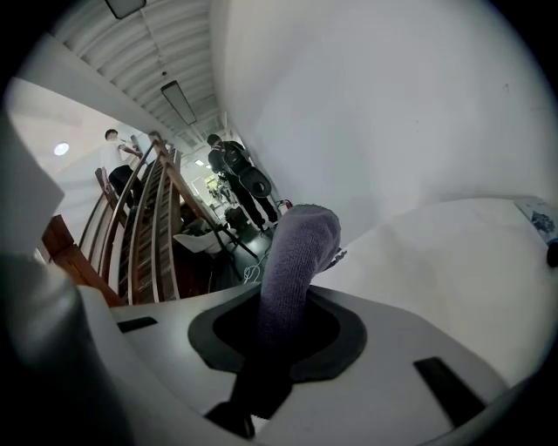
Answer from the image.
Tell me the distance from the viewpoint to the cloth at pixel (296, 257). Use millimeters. 88 mm
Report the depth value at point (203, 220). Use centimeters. 180.5 cm
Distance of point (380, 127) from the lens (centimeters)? 29.7 cm
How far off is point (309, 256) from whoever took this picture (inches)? 3.5 in
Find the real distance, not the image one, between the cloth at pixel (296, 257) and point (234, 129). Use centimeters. 261.0 cm
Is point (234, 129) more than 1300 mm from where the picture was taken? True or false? true
